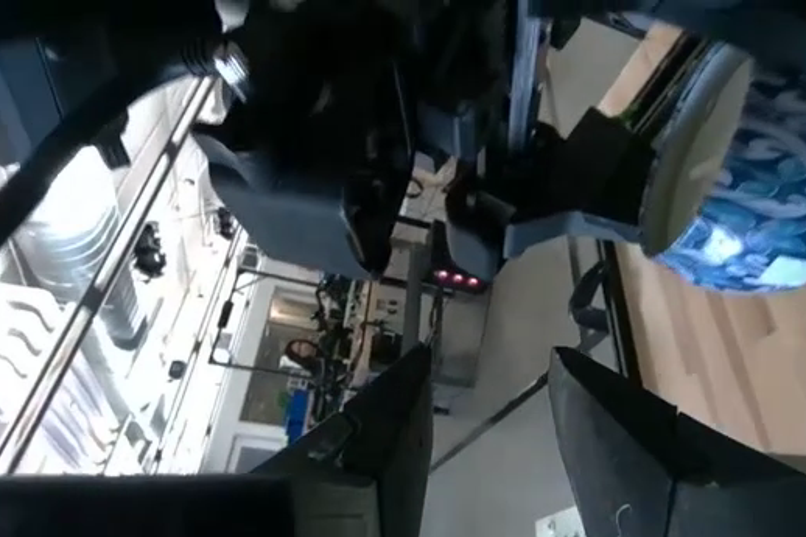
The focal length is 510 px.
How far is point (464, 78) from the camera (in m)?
0.14
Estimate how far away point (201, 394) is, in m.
4.04
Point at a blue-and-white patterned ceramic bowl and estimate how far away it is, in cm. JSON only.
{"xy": [783, 147], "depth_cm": 9.6}
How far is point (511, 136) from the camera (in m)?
0.17
